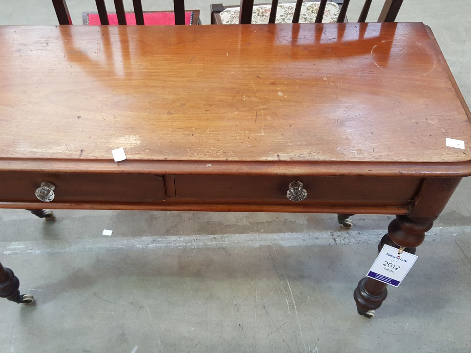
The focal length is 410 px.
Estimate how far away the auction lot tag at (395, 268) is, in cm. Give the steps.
Edges: (400, 249), (381, 282)
True size ≈ 9.5 cm
Apparent size = √((400 - 381)² + (282 - 249)²) = 38 px
Depth = focal length × true size / apparent size = 410 × 9.5 / 38 = 102.5 cm
